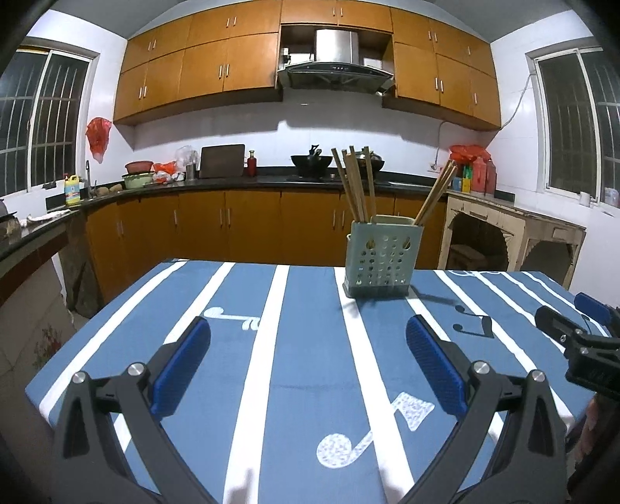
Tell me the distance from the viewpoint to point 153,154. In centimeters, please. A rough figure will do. approximately 193 cm
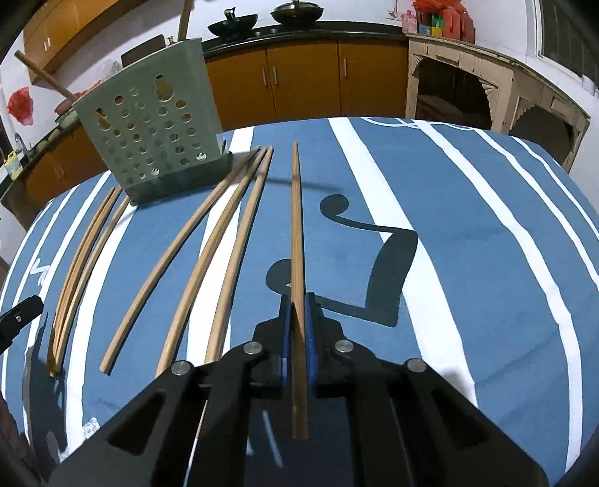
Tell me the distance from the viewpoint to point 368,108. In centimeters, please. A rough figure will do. approximately 121 cm
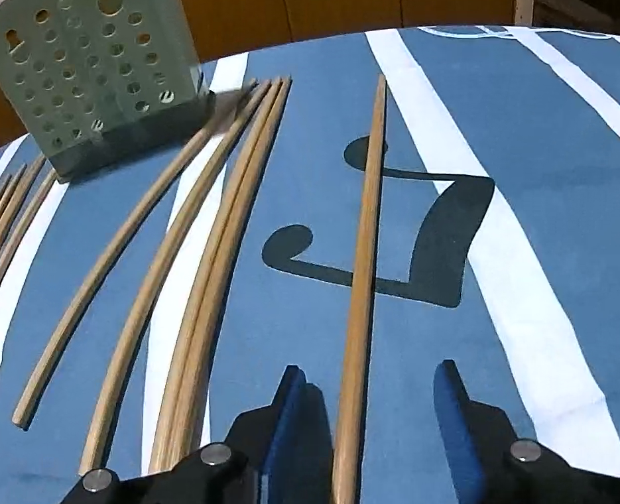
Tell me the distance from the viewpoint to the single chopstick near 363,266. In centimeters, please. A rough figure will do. approximately 16 cm
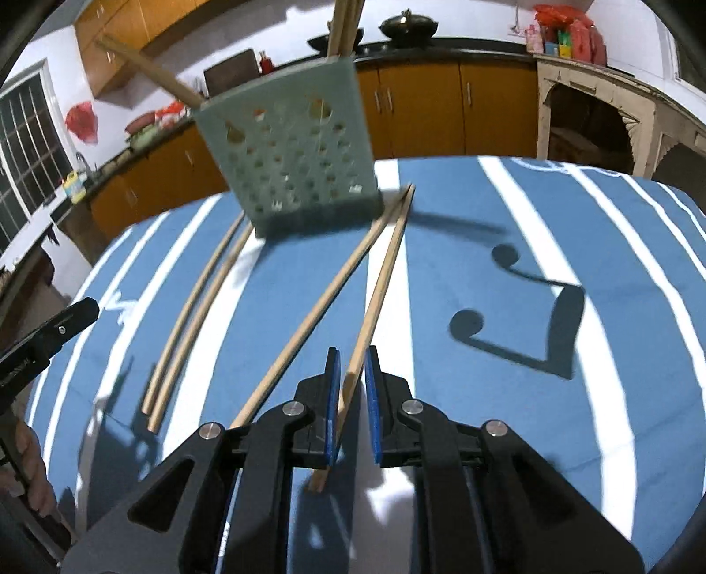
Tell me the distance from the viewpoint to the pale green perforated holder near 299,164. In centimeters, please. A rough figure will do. approximately 20 cm
